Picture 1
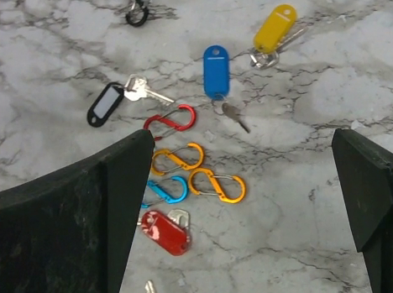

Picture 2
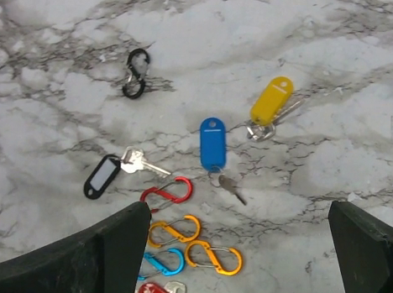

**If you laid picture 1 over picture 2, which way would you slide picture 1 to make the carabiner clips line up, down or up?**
down

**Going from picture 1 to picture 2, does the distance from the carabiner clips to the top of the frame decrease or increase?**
increase

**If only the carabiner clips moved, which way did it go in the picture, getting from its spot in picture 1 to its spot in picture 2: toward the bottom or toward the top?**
toward the bottom

